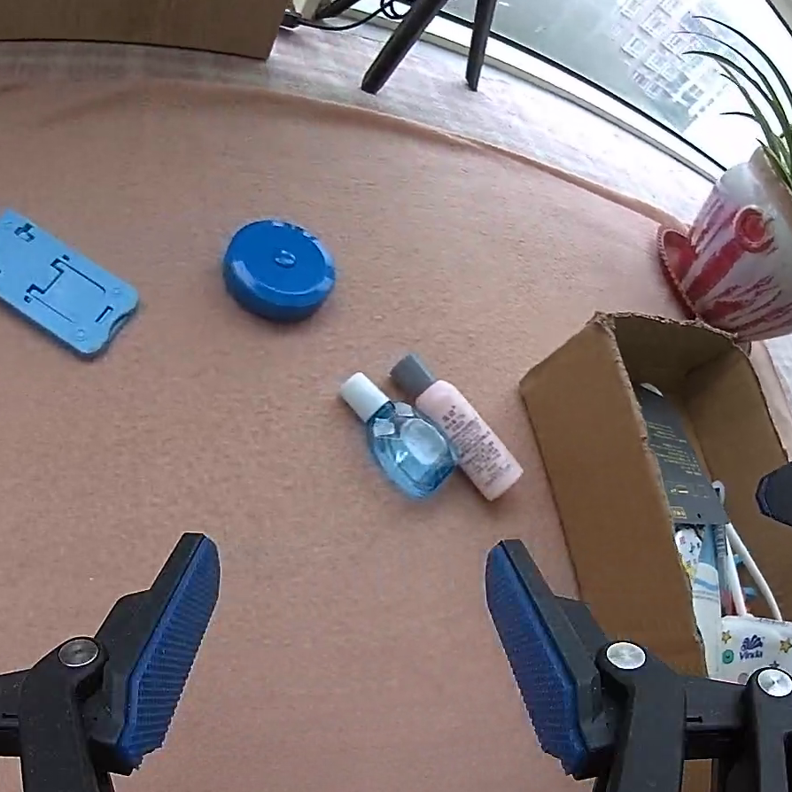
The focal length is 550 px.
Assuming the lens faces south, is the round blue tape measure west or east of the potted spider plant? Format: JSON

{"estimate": "east"}

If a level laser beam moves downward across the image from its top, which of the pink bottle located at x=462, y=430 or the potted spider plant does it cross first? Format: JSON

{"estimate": "the potted spider plant"}

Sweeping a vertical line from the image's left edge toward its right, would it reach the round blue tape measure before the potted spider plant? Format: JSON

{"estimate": "yes"}

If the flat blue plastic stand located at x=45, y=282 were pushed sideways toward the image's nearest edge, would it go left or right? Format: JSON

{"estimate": "left"}

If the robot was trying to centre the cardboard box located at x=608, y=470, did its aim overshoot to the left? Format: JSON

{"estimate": "yes"}

